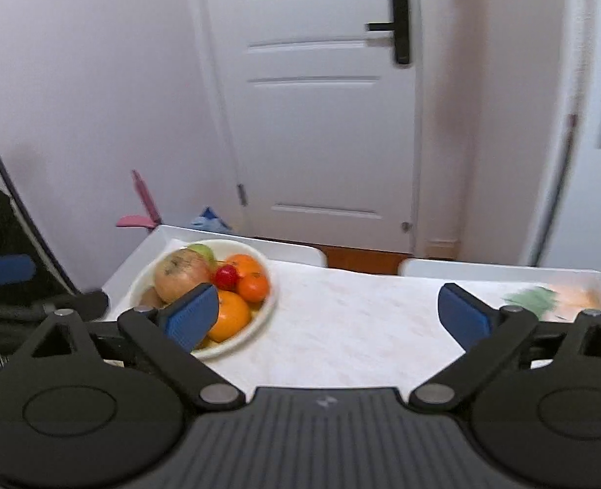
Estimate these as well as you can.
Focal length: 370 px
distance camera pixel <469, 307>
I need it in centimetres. around 10.4 cm
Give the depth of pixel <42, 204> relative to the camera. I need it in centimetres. around 75.9 cm
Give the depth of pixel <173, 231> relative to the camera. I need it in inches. around 22.0 in
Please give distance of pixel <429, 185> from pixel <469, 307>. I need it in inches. around 50.9 in
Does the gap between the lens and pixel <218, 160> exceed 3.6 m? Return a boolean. false
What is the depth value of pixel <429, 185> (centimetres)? around 130.0 cm
